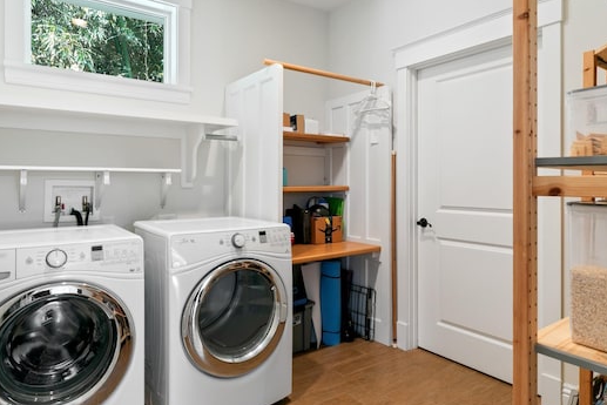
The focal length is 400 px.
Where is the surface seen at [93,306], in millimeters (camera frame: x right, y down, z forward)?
(-878, 436, 1726)

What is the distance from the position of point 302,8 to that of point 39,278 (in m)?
2.78

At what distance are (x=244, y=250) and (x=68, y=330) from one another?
81cm

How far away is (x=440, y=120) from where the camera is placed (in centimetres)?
266

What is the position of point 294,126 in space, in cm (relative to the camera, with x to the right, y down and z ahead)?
(-6, -55, 287)

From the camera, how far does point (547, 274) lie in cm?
206

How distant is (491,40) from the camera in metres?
2.27

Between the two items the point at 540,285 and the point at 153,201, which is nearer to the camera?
the point at 540,285

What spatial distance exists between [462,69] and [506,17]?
15.8 inches

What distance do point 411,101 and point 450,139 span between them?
1.32ft

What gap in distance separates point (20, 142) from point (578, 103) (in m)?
2.59

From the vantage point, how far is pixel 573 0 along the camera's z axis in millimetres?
1938

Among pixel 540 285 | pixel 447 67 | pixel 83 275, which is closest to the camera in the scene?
pixel 83 275

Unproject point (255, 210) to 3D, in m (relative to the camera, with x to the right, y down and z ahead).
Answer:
(-0.31, 0.05, 2.61)

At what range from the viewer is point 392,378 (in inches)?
96.1

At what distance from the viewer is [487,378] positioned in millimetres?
2425

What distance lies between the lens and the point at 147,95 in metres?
2.66

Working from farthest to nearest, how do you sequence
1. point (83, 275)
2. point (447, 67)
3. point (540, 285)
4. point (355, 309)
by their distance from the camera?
point (355, 309) > point (447, 67) > point (540, 285) > point (83, 275)

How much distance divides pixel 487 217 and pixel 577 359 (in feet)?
5.78

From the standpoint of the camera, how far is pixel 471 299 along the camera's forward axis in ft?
8.34

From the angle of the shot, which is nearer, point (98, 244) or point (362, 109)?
point (98, 244)

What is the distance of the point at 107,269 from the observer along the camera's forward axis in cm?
172
